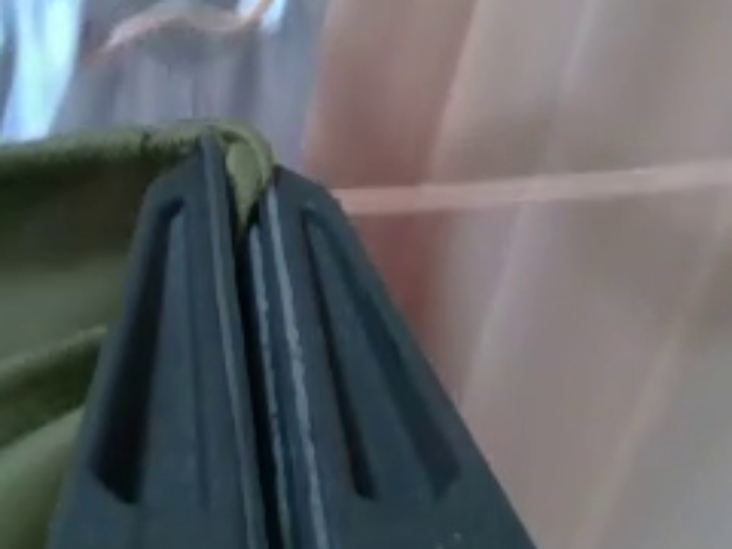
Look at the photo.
what depth is the point at (608,233) at
685 mm
what depth is the point at (669,89) at
642 mm
what depth is the point at (669,343) at
697 mm
what depth is the point at (660,65) at
638 mm
what depth is the point at (709,440) at
712 mm
